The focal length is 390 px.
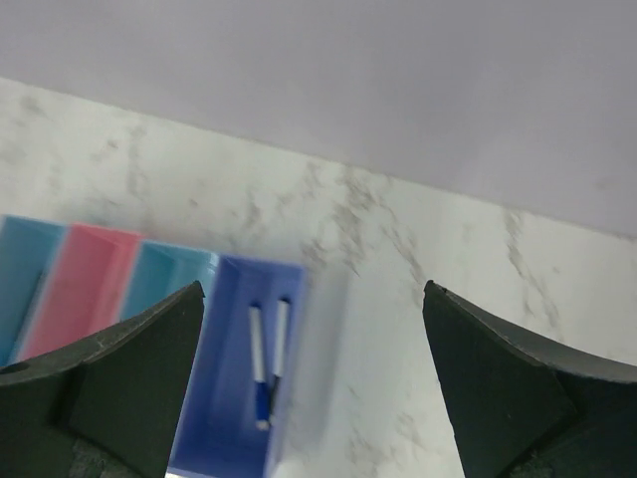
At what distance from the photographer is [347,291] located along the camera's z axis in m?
0.378

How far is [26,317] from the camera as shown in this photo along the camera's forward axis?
1.289 ft

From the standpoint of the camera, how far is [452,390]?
0.118 m

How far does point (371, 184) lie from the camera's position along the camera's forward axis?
0.406m

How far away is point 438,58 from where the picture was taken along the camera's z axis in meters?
0.234

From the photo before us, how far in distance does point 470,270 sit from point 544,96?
179 mm

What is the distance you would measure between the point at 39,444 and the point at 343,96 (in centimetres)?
28.9

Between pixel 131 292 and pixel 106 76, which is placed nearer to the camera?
pixel 131 292

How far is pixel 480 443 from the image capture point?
9.9 cm

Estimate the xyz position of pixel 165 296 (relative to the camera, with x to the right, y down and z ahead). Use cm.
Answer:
(-15.0, 5.6, 38.5)

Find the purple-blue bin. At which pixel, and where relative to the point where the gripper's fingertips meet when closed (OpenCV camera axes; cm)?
[224, 398], offset (-8.4, 12.7, 21.1)

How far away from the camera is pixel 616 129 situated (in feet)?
0.788

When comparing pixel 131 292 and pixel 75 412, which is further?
pixel 131 292

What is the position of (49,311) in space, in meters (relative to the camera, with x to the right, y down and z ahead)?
(-0.236, 0.063, 0.340)

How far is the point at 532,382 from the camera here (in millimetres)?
74

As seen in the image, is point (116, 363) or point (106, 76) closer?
point (116, 363)

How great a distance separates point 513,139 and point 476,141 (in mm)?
27

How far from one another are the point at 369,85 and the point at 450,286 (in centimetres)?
20.0
